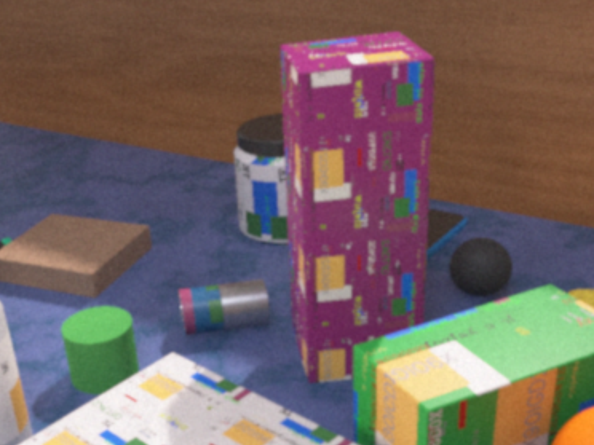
Query: How far back from the lens is the surface at column 364, row 278?
[A] 0.23 m [B] 0.51 m [C] 1.09 m [D] 2.36 m
Result: [B] 0.51 m
Query: Is the surface at column 320, row 257 or the surface at column 492, row 421 the nearer one?
[A] the surface at column 320, row 257 [B] the surface at column 492, row 421
Result: [B] the surface at column 492, row 421
Query: Does the surface at column 109, row 374 lie farther from the camera than the surface at column 297, row 437?
[A] Yes [B] No
Result: [A] Yes
Query: How far does the surface at column 492, row 421 sit from the cylinder near column 99, row 348?
[A] 0.15 m [B] 0.24 m
Result: [B] 0.24 m
